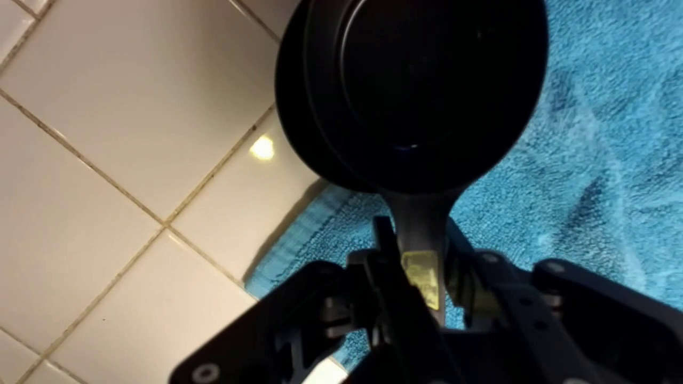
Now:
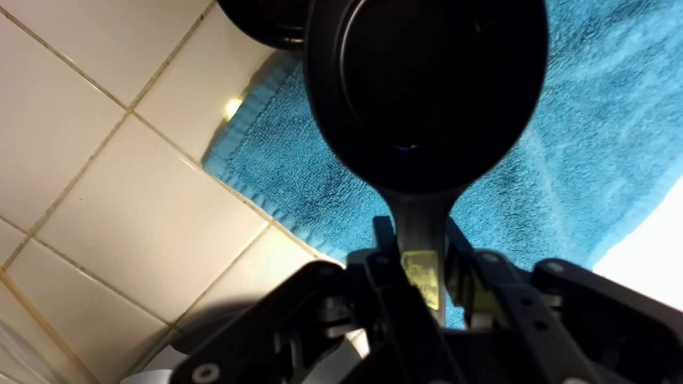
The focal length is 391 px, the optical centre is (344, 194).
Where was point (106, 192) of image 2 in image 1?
[133, 312]
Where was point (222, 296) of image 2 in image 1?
out of view
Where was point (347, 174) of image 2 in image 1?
hidden
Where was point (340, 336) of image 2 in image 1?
on the gripper
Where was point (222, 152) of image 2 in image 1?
[268, 272]
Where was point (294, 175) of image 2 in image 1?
hidden
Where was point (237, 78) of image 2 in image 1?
[290, 190]
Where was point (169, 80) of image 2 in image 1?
[213, 193]
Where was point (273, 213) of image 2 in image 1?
hidden
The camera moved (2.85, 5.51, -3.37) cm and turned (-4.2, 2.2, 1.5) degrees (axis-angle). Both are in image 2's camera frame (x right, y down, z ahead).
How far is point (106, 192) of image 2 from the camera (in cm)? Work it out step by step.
Match in image 1: (133, 312)
Lens distortion: small
Corrected for the turn = (133, 312) rotated by (4.2, -2.2, -1.5) degrees = (120, 289)
Disparity in y = 289 - 192 = 97 px
Pixels from centre = 289 - 194 = 95 px
Depth = (focal length * move down - pixels from centre * move ahead) / disparity = (391 * 5.51 - 95 * (-3.37)) / 97 = (2154.41 - (-320.15)) / 97 = 2474.56 / 97 = 25.5 cm
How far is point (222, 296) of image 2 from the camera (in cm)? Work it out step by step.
Match in image 1: out of view, so can't triangulate
Depth: about 28.7 cm
